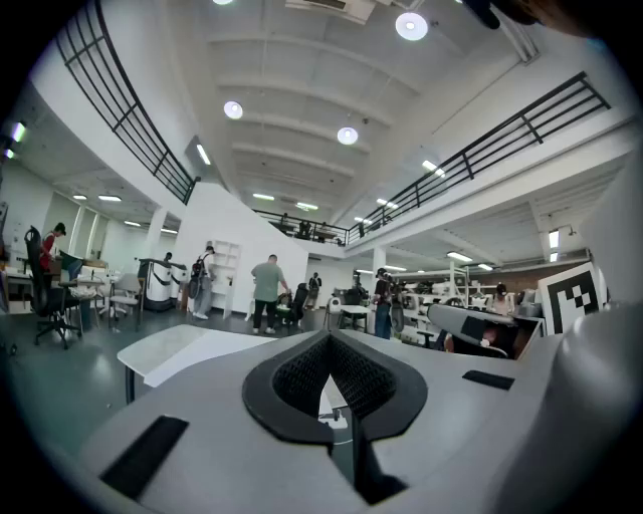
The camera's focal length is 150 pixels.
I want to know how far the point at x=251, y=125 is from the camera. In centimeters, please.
I'd estimate 379.4 cm.
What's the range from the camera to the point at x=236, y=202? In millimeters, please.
The camera is 3662 mm from the point at x=236, y=202.
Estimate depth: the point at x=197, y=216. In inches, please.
The camera is 129.4 in from the point at x=197, y=216.
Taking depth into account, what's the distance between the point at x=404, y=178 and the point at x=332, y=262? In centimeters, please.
454.4 cm
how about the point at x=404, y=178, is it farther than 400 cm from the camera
Yes
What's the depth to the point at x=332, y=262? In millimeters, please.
6525 mm, roughly.
